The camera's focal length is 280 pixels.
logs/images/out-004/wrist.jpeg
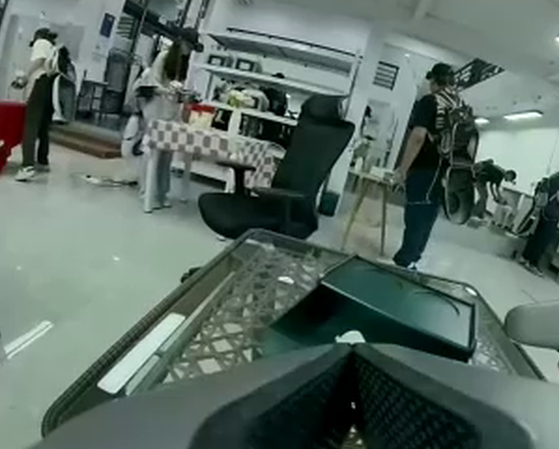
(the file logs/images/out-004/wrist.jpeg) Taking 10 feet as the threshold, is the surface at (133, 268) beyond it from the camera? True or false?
False
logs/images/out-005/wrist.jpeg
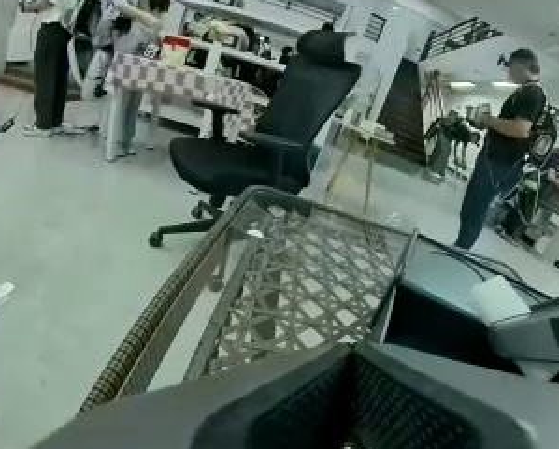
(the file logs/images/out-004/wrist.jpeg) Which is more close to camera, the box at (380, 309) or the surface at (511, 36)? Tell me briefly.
Should be the box at (380, 309).
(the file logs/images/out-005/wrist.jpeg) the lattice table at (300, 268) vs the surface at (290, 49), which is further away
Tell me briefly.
Farther: the surface at (290, 49)
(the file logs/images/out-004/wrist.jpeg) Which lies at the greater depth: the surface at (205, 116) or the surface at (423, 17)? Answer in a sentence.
The surface at (423, 17) lies farther out.
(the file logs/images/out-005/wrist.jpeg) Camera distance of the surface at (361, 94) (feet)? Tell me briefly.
18.3 feet.
